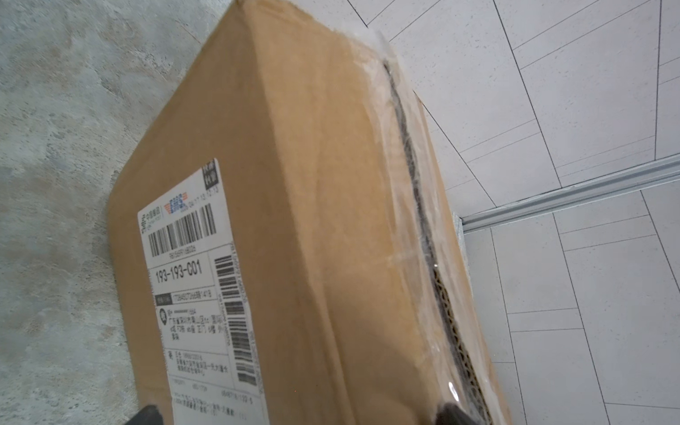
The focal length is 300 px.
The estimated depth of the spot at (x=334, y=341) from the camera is 0.074 metres.
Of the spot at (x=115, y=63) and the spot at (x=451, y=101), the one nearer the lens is the spot at (x=115, y=63).
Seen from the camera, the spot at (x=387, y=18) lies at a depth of 0.417 metres.
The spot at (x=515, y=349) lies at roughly 0.684 metres from the camera.
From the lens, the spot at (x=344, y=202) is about 0.091 metres away.
